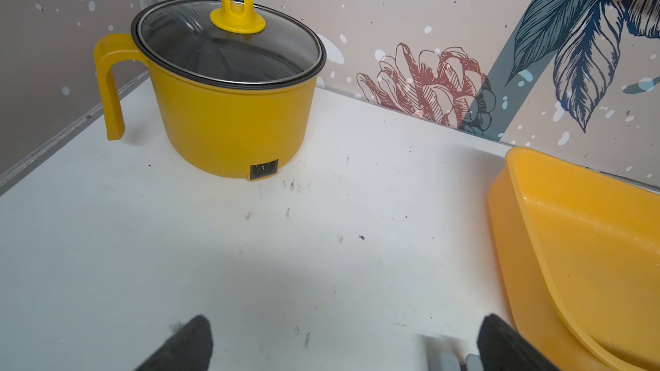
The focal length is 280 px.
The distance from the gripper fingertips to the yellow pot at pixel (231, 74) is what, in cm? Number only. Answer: 20.0
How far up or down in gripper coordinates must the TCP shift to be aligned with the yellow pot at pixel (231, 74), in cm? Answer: up 5.2
